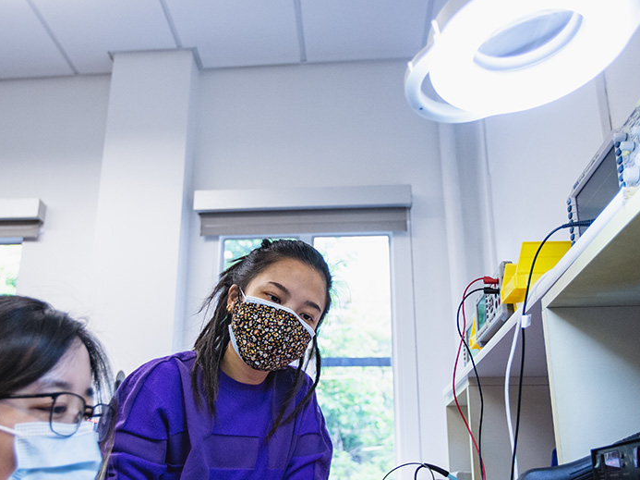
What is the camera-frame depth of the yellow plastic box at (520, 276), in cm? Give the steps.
Opposite edges: (560, 240), (502, 302)
True size across the view ≈ 17.1 cm
Apparent size = √((560 - 502)² + (302 - 240)²) = 85 px
Focal length ≈ 600 px
Depth = focal length × true size / apparent size = 600 × 17.1 / 85 = 120.7 cm
